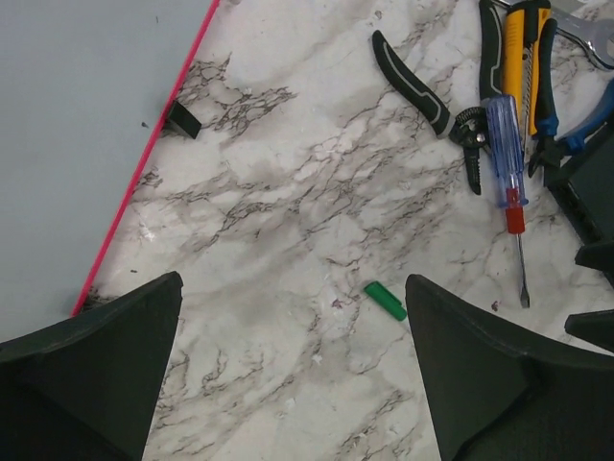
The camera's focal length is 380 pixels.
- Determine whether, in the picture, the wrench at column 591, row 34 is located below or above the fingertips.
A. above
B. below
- A.
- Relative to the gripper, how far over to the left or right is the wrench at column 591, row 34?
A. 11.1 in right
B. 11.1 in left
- A.
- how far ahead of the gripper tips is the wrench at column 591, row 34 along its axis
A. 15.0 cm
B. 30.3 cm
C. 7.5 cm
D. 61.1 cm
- B.
